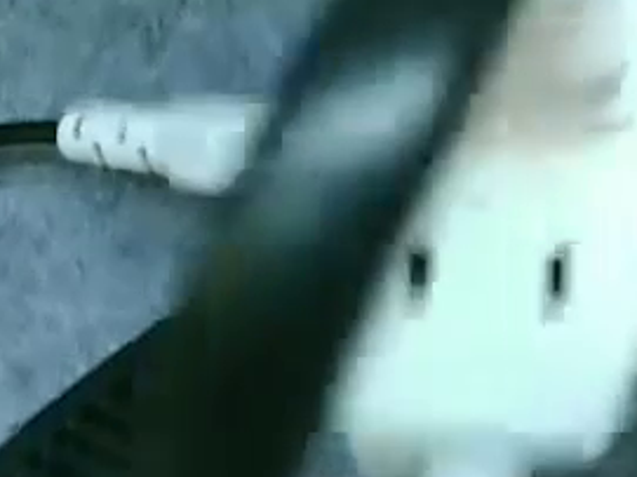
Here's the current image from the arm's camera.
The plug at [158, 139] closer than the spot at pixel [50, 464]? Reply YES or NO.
NO

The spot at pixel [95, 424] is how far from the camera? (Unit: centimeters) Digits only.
10.1

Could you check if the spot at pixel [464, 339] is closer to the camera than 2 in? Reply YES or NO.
NO

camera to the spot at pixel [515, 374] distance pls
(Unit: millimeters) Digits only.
111

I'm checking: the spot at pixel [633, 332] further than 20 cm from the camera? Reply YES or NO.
NO

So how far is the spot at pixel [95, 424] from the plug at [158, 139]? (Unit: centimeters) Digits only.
3.7

